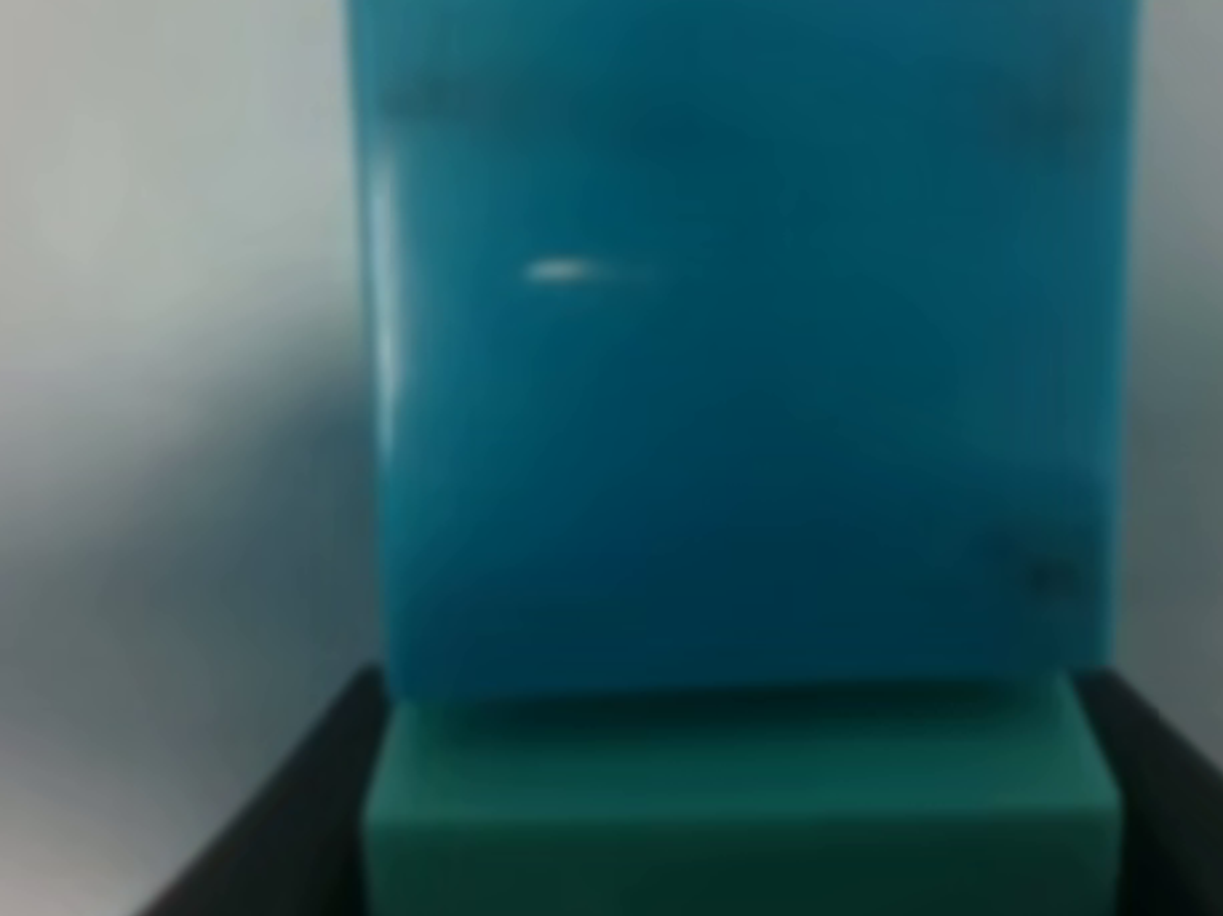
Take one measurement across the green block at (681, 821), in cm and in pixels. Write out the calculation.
Actual size ~ 4.0 cm
Edges: (367, 821), (1120, 821)
Apparent size = 1120 - 367 = 753 px
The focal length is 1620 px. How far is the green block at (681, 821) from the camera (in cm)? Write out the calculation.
Depth = focal length * actual size / apparent size = 1620 * 4.0 / 753 = 8.6 cm
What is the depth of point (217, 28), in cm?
11.8
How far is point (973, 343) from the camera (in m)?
0.087
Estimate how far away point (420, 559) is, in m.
0.088
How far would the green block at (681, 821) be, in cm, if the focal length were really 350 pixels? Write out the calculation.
Depth = focal length * actual size / apparent size = 350 * 4.0 / 753 = 1.9 cm
